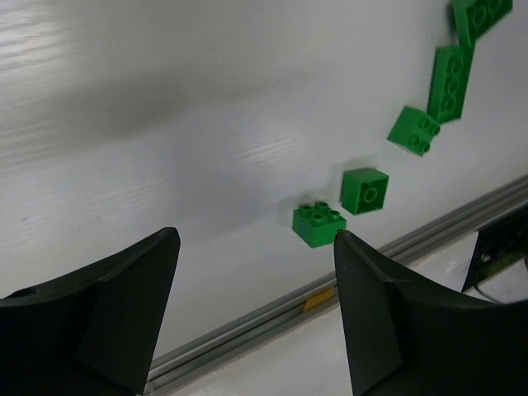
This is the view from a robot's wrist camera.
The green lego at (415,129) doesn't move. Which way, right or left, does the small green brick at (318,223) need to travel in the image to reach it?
Right.
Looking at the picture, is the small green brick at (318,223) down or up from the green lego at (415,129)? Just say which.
Down.
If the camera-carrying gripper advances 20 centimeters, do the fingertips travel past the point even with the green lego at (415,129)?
Yes.
